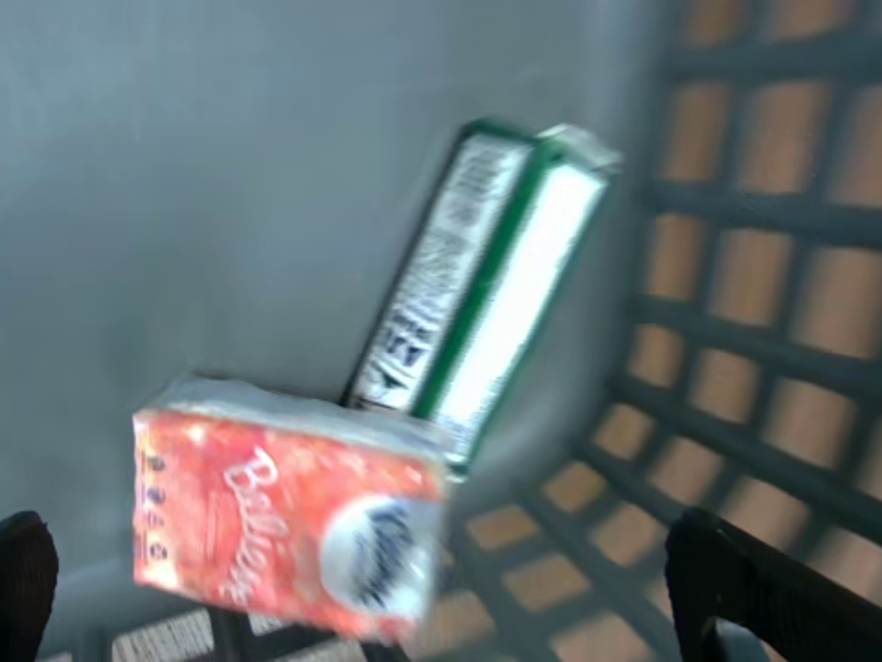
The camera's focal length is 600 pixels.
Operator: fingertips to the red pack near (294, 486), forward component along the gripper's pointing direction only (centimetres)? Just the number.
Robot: 2.9
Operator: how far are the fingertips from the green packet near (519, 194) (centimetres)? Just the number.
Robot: 9.4
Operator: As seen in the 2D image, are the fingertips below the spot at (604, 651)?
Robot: no
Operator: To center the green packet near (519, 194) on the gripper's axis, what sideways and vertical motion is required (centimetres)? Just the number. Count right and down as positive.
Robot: [3.9, -3.8]
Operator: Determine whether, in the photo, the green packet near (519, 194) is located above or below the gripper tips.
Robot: above
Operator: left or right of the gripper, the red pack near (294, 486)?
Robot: left
